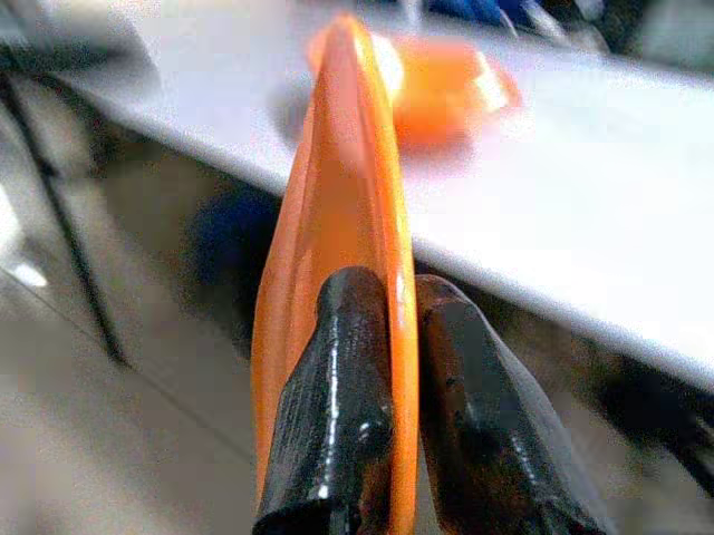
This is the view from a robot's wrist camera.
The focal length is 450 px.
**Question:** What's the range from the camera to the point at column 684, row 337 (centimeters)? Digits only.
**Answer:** 24.7

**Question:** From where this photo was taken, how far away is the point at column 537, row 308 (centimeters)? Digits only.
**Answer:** 26.2

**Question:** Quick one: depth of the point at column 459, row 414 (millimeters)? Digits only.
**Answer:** 59

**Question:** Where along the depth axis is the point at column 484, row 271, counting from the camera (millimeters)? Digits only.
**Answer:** 279

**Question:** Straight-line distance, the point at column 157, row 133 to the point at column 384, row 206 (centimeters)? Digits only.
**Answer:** 40.8

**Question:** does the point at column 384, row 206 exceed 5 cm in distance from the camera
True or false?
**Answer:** true

